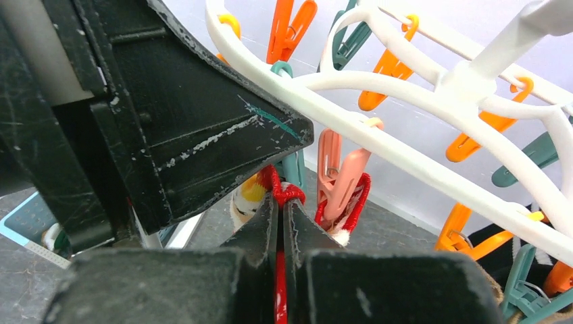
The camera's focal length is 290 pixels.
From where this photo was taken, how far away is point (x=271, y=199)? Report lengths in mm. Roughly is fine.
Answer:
126 mm
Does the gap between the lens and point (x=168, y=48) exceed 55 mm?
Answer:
yes
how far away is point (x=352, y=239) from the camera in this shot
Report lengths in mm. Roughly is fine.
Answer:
602 mm
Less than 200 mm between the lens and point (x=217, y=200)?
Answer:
yes
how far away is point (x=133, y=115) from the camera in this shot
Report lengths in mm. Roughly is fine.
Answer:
81 mm
